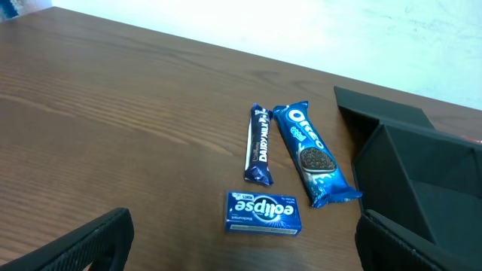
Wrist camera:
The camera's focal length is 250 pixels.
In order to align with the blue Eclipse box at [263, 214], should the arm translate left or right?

Right

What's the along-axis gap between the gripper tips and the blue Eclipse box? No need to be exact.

12 centimetres

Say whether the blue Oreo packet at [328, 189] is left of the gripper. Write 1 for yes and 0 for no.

0

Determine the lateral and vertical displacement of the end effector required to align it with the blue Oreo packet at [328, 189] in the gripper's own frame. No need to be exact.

10 centimetres to the right / 10 centimetres down

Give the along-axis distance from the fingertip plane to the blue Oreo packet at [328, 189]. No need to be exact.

15 centimetres

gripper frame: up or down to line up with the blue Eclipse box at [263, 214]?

Down

